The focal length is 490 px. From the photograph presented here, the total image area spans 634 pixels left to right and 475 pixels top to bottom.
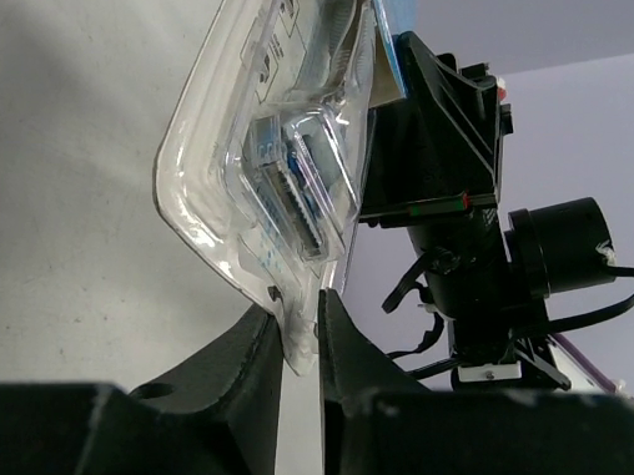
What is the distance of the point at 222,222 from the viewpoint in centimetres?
11.0

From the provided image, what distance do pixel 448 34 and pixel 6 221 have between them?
769mm

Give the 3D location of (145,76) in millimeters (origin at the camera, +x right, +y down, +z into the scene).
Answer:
(-131, -123, 374)

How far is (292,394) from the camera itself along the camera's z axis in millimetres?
604

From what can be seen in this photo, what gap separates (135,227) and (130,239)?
1.2cm

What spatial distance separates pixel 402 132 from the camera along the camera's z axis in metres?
0.234

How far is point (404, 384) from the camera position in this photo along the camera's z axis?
2.96 inches

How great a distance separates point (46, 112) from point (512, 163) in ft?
2.636

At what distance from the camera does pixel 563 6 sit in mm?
756

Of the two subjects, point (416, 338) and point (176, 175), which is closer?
point (176, 175)

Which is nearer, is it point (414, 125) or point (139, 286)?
point (414, 125)

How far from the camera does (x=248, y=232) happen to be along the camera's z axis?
11.8 cm

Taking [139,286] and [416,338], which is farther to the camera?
[416,338]

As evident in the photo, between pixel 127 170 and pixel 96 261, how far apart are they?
7.4 cm

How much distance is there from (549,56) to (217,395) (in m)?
0.982

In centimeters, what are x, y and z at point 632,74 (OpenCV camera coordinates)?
(56.1, -29.1, 86.1)

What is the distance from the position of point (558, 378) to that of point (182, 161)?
12.63 inches

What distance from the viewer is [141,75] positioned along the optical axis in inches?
14.53

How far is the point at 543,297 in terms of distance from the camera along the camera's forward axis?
32.1 centimetres

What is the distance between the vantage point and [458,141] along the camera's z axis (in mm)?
221

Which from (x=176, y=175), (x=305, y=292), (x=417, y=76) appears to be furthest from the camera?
(x=417, y=76)

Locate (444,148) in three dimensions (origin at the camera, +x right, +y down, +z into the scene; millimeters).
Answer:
(59, -41, 225)

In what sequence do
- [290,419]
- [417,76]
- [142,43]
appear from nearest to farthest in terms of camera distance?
[417,76] < [142,43] < [290,419]
